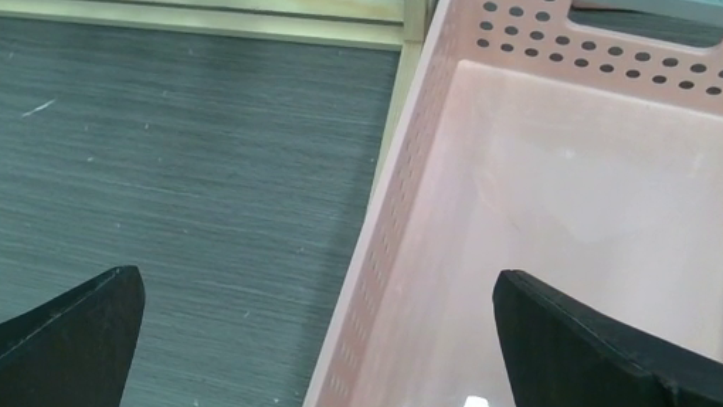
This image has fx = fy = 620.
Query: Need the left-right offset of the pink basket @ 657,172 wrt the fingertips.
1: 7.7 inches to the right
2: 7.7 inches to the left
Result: 1
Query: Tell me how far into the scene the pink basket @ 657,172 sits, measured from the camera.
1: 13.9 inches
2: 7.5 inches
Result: 1
